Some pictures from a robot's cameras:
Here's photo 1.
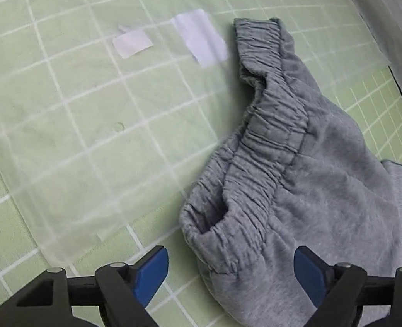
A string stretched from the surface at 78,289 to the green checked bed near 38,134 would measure 125mm.
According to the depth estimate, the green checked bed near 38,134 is 171mm from the camera.
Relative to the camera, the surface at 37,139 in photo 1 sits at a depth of 170mm.
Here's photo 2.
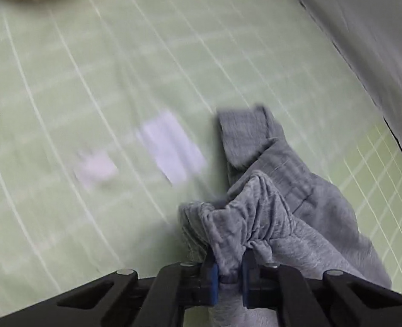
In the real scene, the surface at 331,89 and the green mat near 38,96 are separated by 379mm, point to point.
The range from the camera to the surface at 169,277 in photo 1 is 193mm.
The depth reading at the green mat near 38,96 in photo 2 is 209mm.
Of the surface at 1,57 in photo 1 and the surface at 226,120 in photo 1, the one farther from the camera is the surface at 226,120 in photo 1.
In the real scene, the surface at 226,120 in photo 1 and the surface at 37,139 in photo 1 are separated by 151mm, point to point.
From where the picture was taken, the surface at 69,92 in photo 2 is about 222mm away.
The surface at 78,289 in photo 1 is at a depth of 85mm.
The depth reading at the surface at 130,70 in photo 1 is 211mm.
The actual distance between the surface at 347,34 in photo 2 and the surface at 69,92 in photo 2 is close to 457mm.
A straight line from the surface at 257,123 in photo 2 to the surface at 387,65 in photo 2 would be 324mm long.
